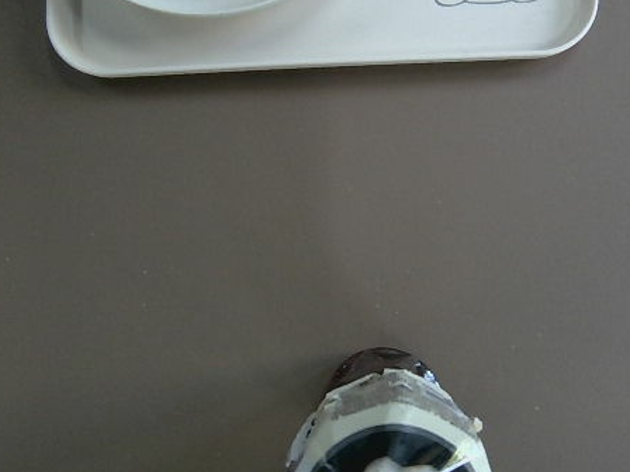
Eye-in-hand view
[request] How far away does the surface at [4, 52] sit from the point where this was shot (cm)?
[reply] 38.6 cm.
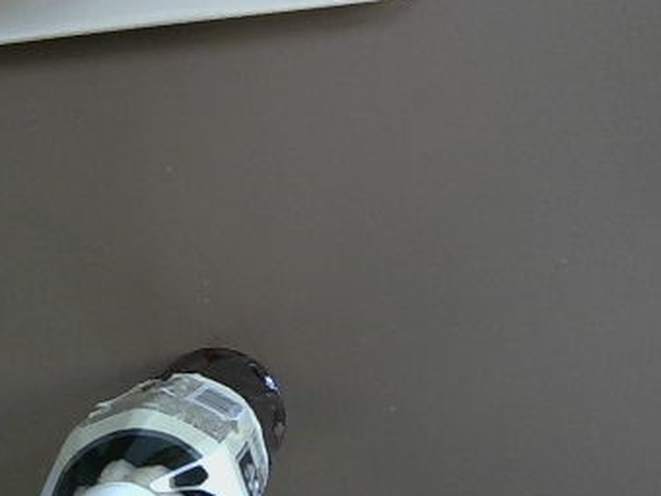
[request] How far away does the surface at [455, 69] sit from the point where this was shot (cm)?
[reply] 43.1 cm.
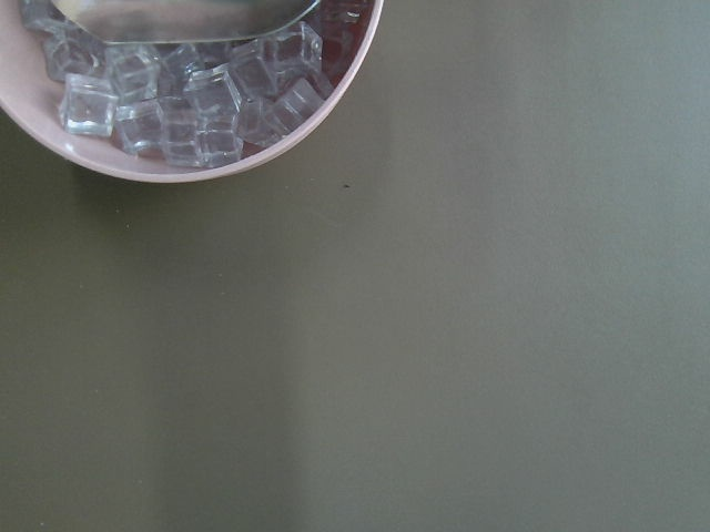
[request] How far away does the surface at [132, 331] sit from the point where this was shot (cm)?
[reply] 33.5 cm.
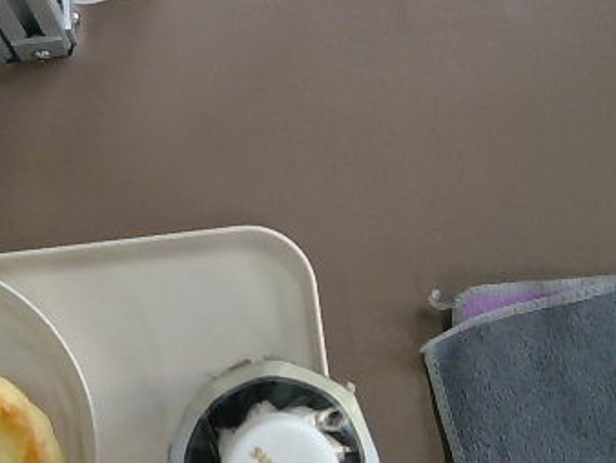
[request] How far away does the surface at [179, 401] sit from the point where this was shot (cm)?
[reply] 41.5 cm.
